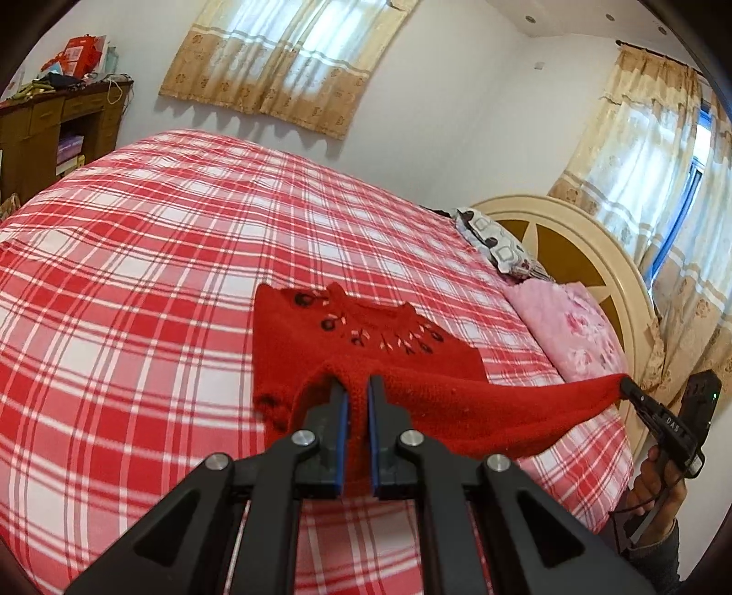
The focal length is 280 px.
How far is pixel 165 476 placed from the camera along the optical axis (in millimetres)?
162

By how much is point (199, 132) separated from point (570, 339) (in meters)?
1.706

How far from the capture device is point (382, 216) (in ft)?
3.170

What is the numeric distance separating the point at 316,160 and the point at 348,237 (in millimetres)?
1658

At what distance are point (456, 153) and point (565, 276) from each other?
5.098ft

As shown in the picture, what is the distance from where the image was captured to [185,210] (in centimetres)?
44.7

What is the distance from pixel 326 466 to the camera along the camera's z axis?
0.068 meters

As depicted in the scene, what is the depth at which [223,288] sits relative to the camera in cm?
36.1

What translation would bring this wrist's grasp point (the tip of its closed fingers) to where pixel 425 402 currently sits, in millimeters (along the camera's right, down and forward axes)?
(34, 11, 1)

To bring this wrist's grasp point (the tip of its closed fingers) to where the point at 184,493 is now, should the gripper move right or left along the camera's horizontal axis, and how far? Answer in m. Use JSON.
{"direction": "left", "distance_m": 0.043}

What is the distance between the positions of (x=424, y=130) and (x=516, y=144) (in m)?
0.768

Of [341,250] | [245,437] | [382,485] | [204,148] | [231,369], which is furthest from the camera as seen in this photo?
[204,148]

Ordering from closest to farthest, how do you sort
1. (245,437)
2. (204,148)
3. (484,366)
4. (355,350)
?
1. (245,437)
2. (355,350)
3. (484,366)
4. (204,148)

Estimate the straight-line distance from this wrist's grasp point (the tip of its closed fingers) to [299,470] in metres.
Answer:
0.067

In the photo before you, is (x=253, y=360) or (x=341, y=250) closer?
(x=253, y=360)

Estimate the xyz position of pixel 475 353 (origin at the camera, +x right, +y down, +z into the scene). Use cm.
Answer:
(23.1, 8.1, 50.8)

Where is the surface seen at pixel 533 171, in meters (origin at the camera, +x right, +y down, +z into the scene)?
(1.136, -0.904, 1.375)

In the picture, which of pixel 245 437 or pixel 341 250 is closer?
pixel 245 437

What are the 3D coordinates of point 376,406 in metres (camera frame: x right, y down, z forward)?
(0.006, 0.033, 0.093)

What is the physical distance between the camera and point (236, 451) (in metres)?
0.215

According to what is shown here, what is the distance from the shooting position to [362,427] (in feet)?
0.324

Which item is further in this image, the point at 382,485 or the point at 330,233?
the point at 330,233

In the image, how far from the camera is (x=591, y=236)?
39.10 inches

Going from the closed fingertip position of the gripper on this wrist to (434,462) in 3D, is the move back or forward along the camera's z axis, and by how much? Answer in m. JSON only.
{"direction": "back", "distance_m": 0.065}

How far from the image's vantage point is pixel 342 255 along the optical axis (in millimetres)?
589

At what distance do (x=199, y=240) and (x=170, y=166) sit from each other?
1.294 feet

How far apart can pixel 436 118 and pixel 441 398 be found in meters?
2.441
